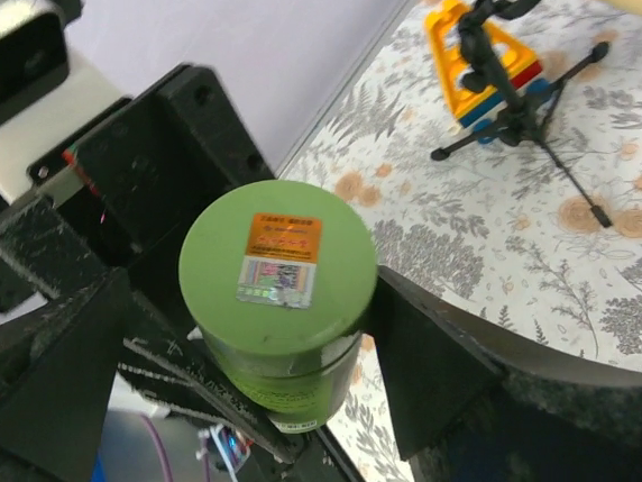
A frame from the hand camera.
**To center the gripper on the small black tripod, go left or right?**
right

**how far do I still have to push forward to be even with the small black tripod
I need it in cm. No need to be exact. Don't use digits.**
twenty-eight centimetres

